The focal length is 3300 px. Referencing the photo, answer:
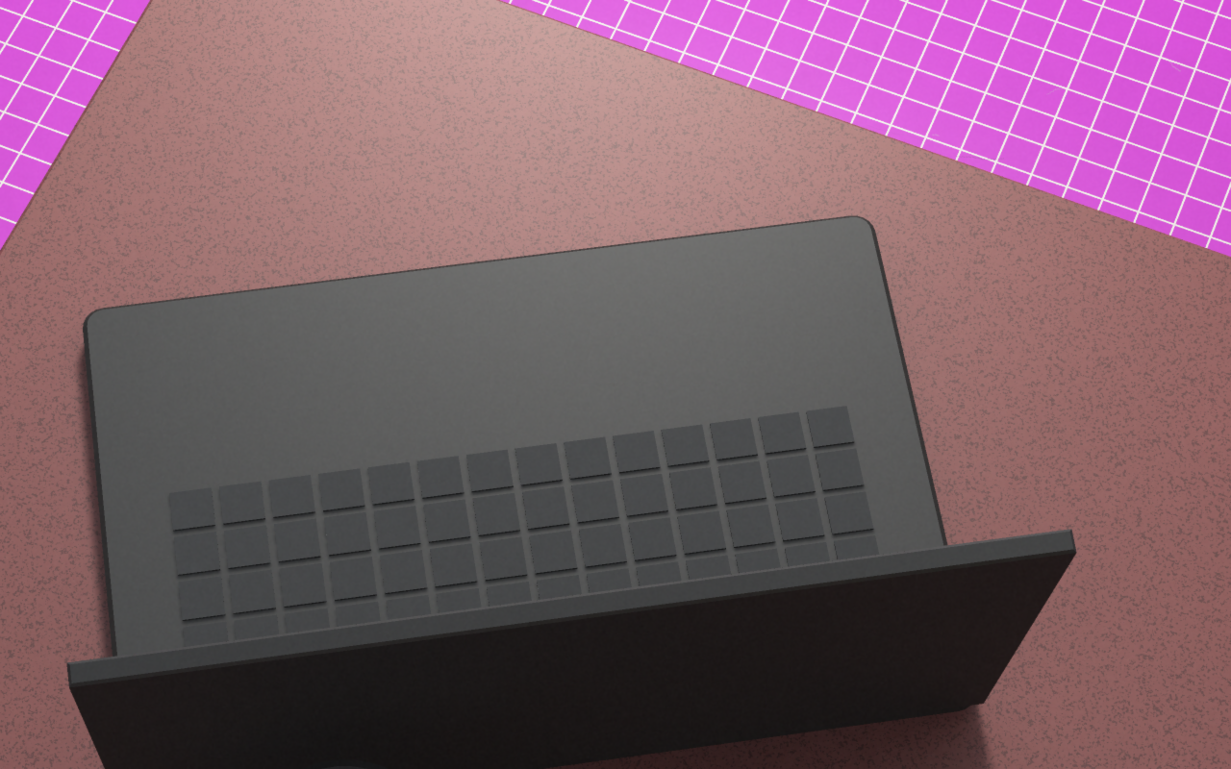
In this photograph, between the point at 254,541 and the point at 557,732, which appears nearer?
the point at 557,732

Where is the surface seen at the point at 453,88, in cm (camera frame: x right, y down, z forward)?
(-6.7, -12.2, 136.7)

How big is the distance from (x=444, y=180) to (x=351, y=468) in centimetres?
14.4

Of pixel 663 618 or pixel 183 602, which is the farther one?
pixel 183 602

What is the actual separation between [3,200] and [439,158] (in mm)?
843

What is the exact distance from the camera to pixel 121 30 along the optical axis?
7.204 feet

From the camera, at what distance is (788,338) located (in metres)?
1.298

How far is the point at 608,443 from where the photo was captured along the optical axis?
127.3 centimetres

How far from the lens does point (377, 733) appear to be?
112.9 centimetres

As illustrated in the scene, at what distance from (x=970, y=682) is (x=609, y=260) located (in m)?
0.238

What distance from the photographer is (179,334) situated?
4.242 ft

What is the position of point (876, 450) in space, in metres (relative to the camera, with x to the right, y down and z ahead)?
(0.101, 0.025, 1.274)

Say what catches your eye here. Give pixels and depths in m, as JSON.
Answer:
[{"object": "laptop", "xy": [532, 495], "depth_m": 1.260}]

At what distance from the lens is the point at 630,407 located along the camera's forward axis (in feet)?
4.204

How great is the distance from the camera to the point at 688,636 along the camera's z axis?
1.069 metres

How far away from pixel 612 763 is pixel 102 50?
3.564ft

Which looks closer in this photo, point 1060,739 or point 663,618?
point 663,618

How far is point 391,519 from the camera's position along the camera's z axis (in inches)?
49.37
